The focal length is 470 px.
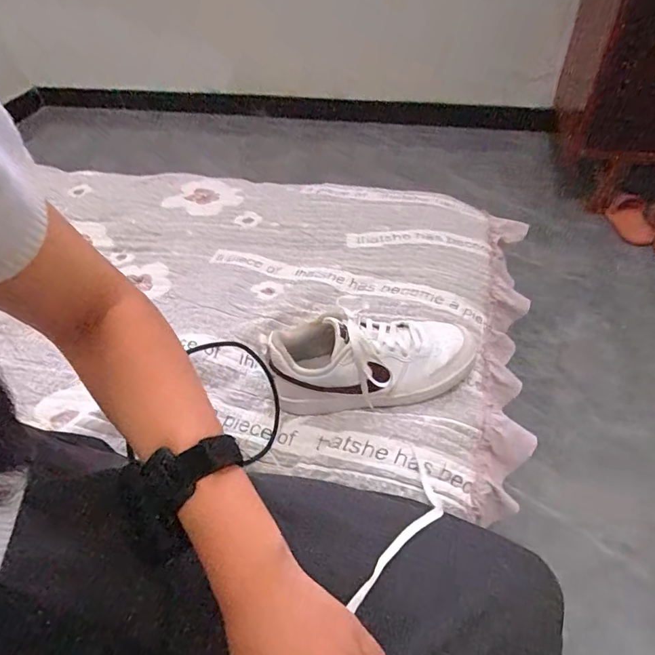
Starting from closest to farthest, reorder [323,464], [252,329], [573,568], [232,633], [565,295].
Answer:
[232,633] < [323,464] < [252,329] < [573,568] < [565,295]

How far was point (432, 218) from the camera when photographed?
76.5 centimetres

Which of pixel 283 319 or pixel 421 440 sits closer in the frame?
pixel 421 440

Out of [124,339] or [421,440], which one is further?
[421,440]

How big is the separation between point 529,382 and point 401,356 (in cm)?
69.3

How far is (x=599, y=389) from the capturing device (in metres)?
1.068

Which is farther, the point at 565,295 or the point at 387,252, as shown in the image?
the point at 565,295

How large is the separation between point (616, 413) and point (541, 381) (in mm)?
164

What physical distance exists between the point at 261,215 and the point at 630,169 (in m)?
1.397

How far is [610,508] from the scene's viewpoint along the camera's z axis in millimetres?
875

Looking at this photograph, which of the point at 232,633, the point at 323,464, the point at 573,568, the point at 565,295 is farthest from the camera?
the point at 565,295

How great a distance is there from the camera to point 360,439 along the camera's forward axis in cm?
51.0

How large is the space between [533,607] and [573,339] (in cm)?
99.0

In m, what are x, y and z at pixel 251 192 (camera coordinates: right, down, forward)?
(-0.135, -0.242, 0.837)

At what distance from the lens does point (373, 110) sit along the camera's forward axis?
186.9cm

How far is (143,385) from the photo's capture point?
303 millimetres

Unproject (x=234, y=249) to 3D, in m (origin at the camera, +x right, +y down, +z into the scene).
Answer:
(-0.149, -0.126, 0.749)

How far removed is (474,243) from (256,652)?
2.112ft

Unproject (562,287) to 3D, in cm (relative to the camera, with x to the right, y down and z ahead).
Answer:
(67.7, -11.7, 133.3)

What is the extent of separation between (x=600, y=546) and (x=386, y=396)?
0.613 m

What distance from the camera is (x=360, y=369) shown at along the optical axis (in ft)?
1.651

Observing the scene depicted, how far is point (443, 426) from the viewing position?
52.9 centimetres

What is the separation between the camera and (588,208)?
1.725 metres
